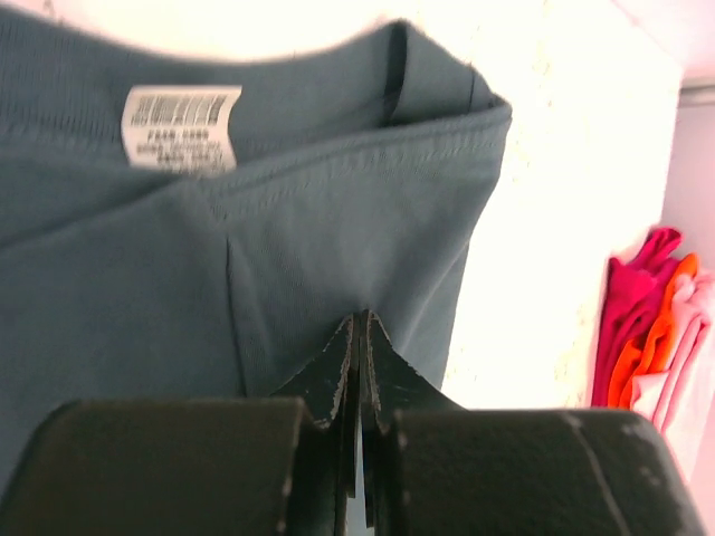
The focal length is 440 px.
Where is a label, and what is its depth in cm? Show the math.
Location: (174, 125)
Endpoints: (122, 131), (227, 131)
Span in pixels = 227 − 122 = 105 px
Real span ≈ 2.5 cm
Distance from the camera = focal length × real span ÷ span in pixels = 440 × 2.5 ÷ 105 = 10.5 cm
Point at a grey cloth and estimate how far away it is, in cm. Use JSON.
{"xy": [152, 284], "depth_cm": 11.1}
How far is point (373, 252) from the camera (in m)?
0.155
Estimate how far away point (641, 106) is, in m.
0.381
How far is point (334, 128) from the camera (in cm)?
14.3
